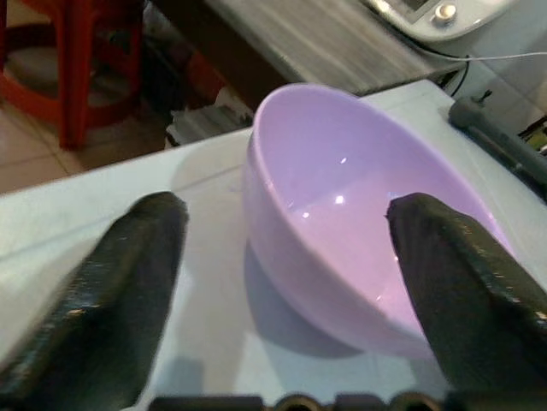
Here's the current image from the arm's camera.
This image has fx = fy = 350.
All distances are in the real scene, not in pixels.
**How long would a straight line from pixel <313, 293> to pixel <279, 253> be? Roughly is fine.**
Roughly 2 cm.

**depth of pixel <313, 293>
Roughly is fine.**
Roughly 12 cm.

**does pixel <279, 253> exceed 7 cm in distance from the camera
Write 1 for yes and 0 for no.**
1

**As seen in the photo, which lies farther from the camera: pixel <303, 77> or pixel <267, 241>?**
Pixel <303, 77>.

**Not the pixel distance, the real one: how far is pixel <255, 44> from pixel <303, 77>? Roughly is fine.**
Roughly 7 cm.

**Pixel <255, 44> is how far from the camera? Roughly is fine.**
Roughly 37 cm.

**Does pixel <357, 124> lie beyond 15 cm of the camera? Write 1 for yes and 0 for no.**
1

